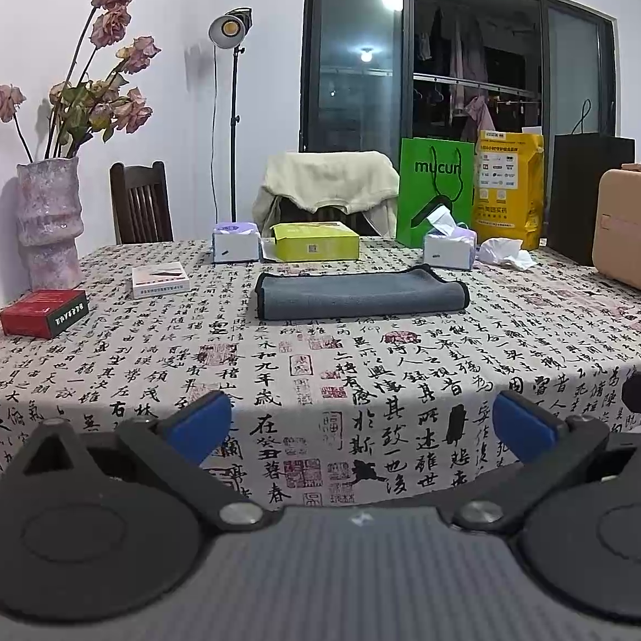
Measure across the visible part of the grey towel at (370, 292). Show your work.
True span ≈ 29.4 cm
Edge pixels: (256, 299), (467, 287)
Apparent span = √((467 - 256)² + (299 - 287)²) = 211 px
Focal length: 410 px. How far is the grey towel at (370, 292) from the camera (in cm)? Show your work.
Distance = focal length × true span / apparent span = 410 × 29.4 / 211 = 57.1 cm
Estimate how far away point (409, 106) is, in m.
2.365
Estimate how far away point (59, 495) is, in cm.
5.1
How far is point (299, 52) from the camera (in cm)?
206.6
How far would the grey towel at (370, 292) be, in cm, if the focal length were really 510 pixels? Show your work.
Distance = focal length × true span / apparent span = 510 × 29.4 / 211 = 71.1 cm
